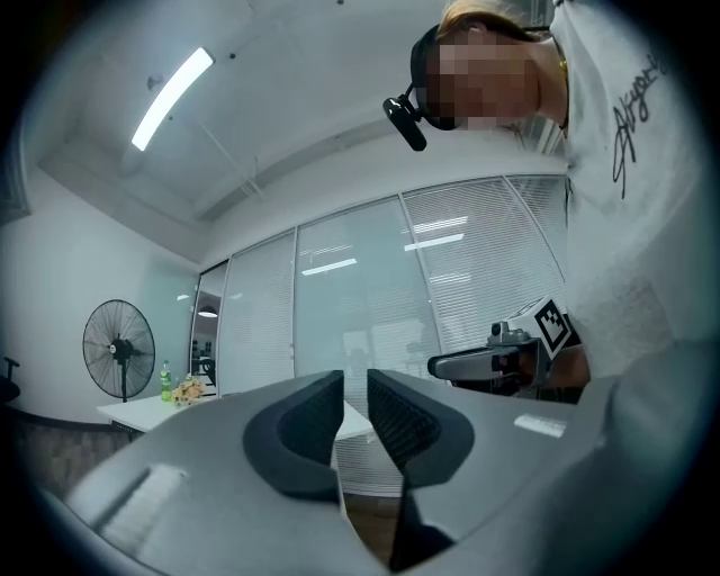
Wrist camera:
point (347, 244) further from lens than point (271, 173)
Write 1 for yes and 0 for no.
0

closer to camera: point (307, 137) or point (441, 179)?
point (441, 179)

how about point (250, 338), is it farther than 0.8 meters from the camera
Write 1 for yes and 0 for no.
1

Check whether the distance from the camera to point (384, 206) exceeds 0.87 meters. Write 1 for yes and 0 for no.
1

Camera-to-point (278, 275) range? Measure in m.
1.54 meters

